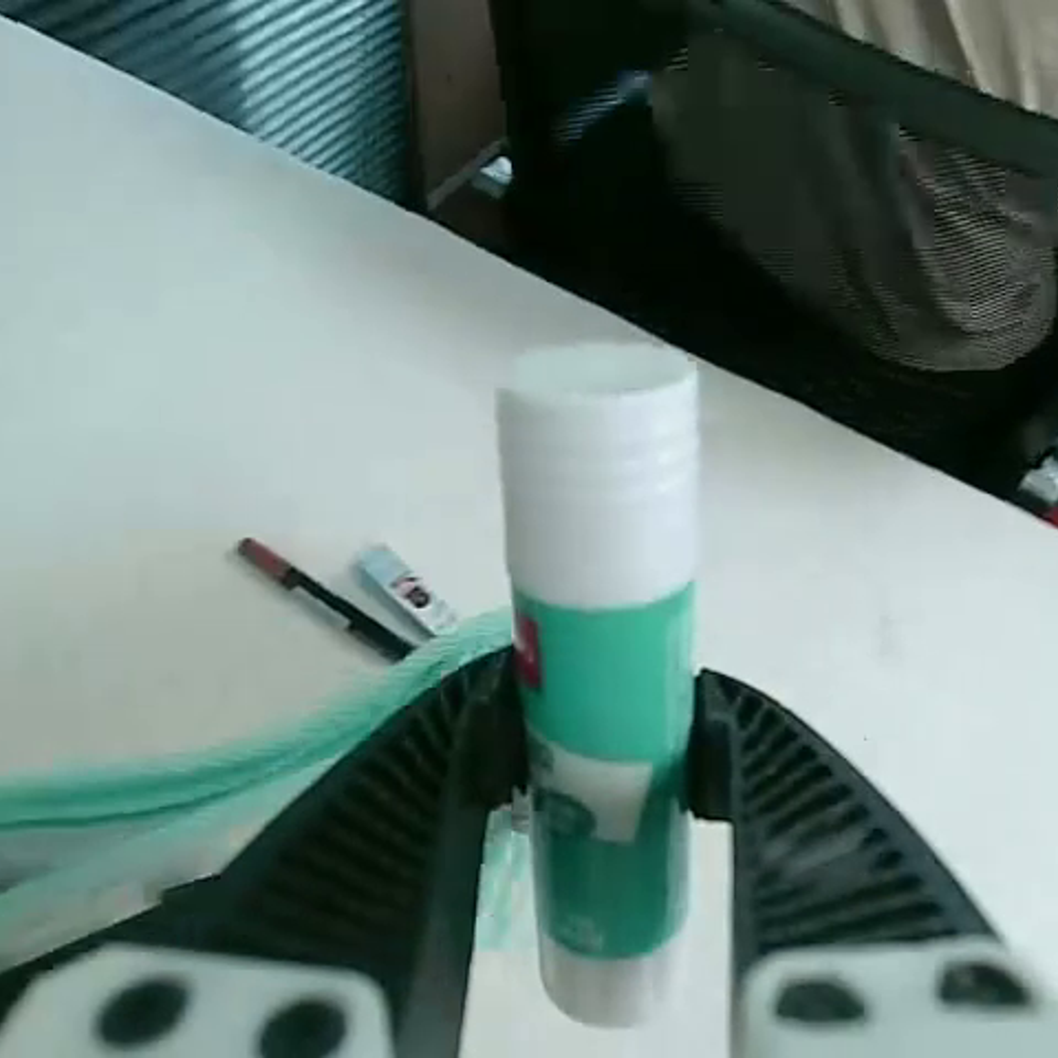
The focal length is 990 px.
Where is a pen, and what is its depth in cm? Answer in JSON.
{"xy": [281, 571], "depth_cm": 42.3}
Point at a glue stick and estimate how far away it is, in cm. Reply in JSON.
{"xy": [620, 479], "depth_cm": 11.2}
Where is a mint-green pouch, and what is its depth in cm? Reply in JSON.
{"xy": [27, 865], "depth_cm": 33.2}
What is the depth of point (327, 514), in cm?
45.3
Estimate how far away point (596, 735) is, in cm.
12.4
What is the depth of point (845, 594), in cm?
48.7
